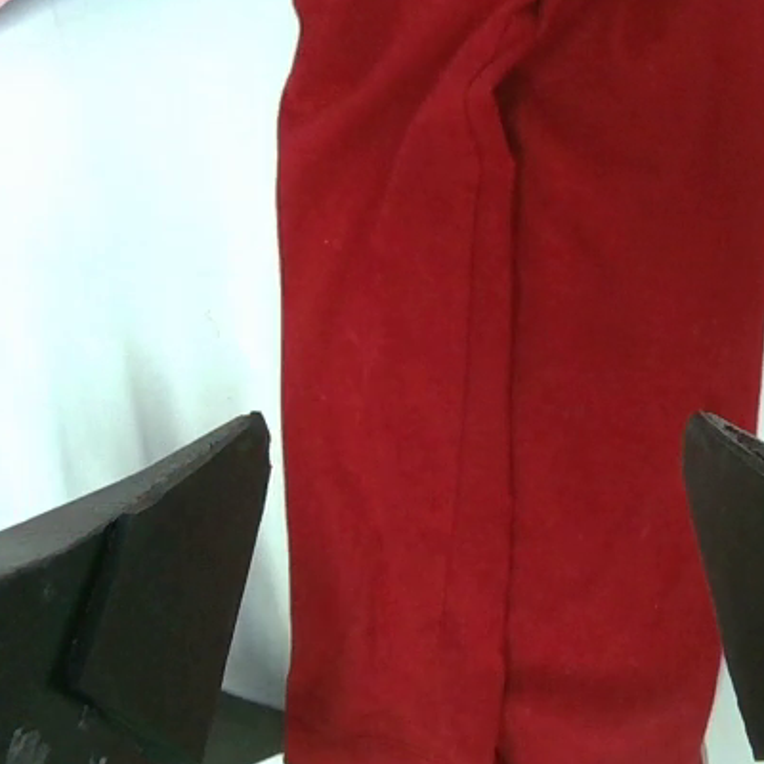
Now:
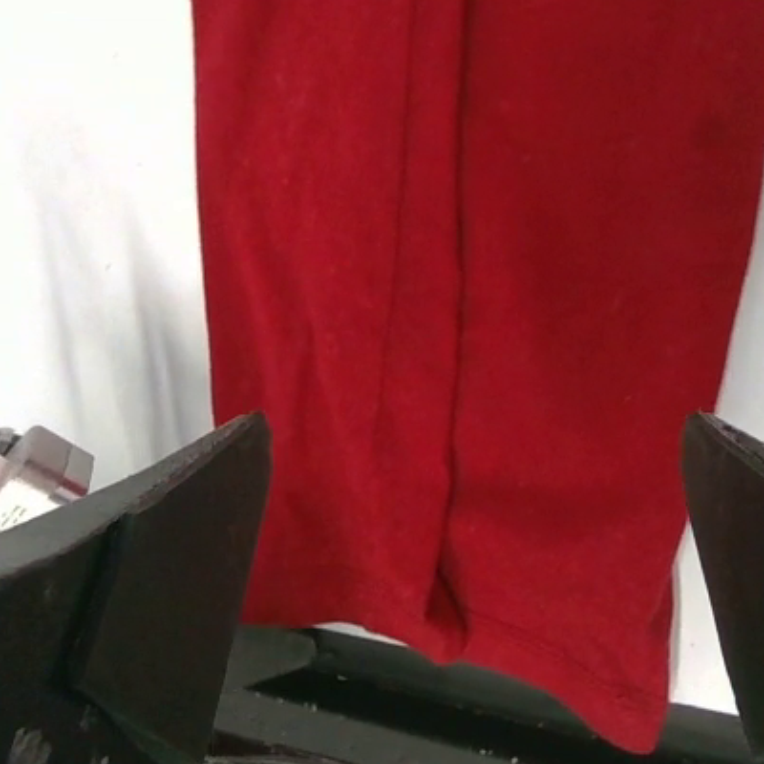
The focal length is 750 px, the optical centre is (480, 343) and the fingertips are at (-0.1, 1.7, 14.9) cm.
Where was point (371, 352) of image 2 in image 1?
[436, 563]
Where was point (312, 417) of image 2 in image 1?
[381, 612]
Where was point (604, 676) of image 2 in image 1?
out of view
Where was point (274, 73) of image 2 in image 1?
[349, 332]
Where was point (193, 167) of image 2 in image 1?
[279, 403]
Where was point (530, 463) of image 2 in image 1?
[574, 656]
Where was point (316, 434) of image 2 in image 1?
[385, 628]
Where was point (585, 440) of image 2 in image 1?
[621, 639]
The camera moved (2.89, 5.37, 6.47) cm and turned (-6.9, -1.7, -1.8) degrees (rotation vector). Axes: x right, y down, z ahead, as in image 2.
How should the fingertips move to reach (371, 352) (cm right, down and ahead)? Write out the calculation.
Same point in image 1: (436, 563)
Lens distortion: small
Corrected for the turn = (436, 563) rotated by (6.9, 1.7, 1.8) degrees = (454, 466)
Parallax in y = 466 − 352 = 114 px
Pixels from centre = 466 − 343 = 123 px
Depth = (focal length × move down − pixels from centre × move ahead) / parallax = (750 × 5.37 − 123 × 6.47) / 114 = (4027.5 − 795.81) / 114 = 3231.69 / 114 = 28.3 cm
Right of the camera = (x − centre x) × depth / focal length = (371 − 480) × 28.3 / 750 = -4.1 cm
Down from the camera = (y − centre y) × depth / focal length = (352 − 343) × 28.3 / 750 = 0.3 cm
Offset = (right, down, depth) − fingertips = (-4.1, 0.3, 28.3) − (-0.1, 1.7, 14.9) = (-4.0, -1.4, 13.4) cm
Between the fingers? no
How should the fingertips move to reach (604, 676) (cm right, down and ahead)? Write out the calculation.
Same point in image 1: out of view, so can't triangulate
Depth ≈ 26.2 cm
Right of the camera = (x − centre x) × depth / focal length = (604 − 480) × 26.2 / 750 = 4.3 cm
Down from the camera = (y − centre y) × depth / focal length = (676 − 343) × 26.2 / 750 = 11.6 cm
Offset = (right, down, depth) − fingertips = (4.3, 11.6, 26.2) − (-0.1, 1.7, 14.9) = (4.4, 9.9, 11.3) cm
Between the fingers? no
